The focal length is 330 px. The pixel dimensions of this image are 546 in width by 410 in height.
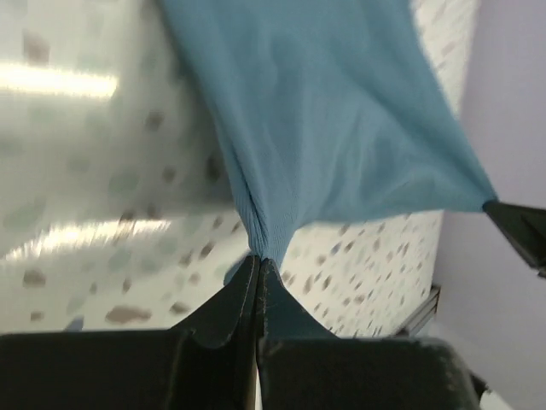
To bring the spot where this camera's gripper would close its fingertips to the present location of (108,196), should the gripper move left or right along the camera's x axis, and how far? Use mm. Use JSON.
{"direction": "left", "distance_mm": 85}

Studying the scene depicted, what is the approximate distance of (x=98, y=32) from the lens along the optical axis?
0.159m

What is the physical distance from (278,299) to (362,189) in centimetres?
24.3

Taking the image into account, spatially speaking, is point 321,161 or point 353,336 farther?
point 353,336

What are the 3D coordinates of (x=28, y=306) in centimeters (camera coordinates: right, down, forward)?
(-12.5, 4.9, 16.4)

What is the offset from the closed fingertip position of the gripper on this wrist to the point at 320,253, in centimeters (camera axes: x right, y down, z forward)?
(5.3, 2.4, 20.9)

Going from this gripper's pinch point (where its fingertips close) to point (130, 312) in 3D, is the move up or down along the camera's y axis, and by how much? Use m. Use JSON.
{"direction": "down", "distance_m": 0.041}

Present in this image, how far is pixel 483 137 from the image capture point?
67.8 centimetres

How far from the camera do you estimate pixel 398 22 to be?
12.62 inches

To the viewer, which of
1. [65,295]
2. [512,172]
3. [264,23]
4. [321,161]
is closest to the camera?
[65,295]

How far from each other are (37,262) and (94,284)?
32 millimetres

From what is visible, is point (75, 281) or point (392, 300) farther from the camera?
point (392, 300)

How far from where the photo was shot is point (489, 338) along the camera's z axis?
0.741 metres

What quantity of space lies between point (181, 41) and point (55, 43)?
63 millimetres

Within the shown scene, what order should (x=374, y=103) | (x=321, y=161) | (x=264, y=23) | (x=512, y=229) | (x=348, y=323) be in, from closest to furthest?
(x=264, y=23), (x=321, y=161), (x=374, y=103), (x=512, y=229), (x=348, y=323)

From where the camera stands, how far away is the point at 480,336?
0.752 metres

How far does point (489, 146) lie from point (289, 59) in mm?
607

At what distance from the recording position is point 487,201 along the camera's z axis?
1.202 ft

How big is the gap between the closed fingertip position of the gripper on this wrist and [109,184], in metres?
0.096

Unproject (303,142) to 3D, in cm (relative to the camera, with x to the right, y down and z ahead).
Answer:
(1.8, -4.9, 24.8)

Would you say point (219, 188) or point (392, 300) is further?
point (392, 300)

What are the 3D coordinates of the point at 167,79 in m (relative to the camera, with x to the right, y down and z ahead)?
(-0.063, -0.074, 0.189)

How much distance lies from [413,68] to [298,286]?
247 millimetres

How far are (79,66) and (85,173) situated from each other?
0.052 metres

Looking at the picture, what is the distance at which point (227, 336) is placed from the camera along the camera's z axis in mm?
66

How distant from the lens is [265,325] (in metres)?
0.074

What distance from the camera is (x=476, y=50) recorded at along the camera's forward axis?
0.592 m
